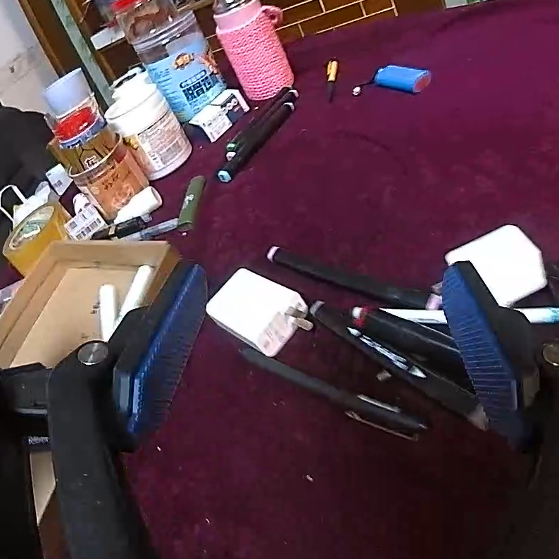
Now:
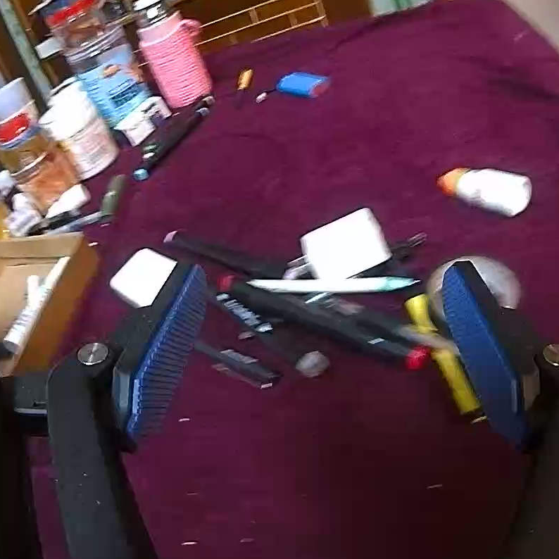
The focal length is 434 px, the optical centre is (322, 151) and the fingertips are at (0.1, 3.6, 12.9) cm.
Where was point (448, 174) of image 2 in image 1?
out of view
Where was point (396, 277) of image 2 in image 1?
out of view
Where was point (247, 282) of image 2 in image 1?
[384, 313]
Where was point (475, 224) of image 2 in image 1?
out of view
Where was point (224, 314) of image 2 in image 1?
[356, 351]
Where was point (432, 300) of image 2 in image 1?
out of view
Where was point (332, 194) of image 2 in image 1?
[461, 205]
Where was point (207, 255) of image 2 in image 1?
[321, 278]
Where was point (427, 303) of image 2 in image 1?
out of view
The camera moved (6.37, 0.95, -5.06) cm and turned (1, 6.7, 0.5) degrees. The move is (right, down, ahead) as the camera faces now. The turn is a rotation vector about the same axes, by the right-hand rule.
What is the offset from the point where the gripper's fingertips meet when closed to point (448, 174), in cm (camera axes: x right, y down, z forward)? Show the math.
Match in image 1: out of view, so can't triangulate
Estimated depth ≈ 34.0 cm
Right of the camera ≈ 10.2 cm
Down from the camera ≈ 1.8 cm
Offset = (right, down, depth) − fingertips = (10.2, 1.8, 34.0) − (0.1, 3.6, 12.9) = (10.1, -1.8, 21.1) cm
Between the fingers? no
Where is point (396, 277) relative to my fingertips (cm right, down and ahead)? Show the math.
Match in image 1: out of view, so can't triangulate
Estimated depth ≈ 27.8 cm
Right of the camera ≈ 5.0 cm
Down from the camera ≈ 8.4 cm
Offset = (right, down, depth) − fingertips = (5.0, 8.4, 27.8) − (0.1, 3.6, 12.9) = (4.9, 4.8, 14.9) cm
Between the fingers? no
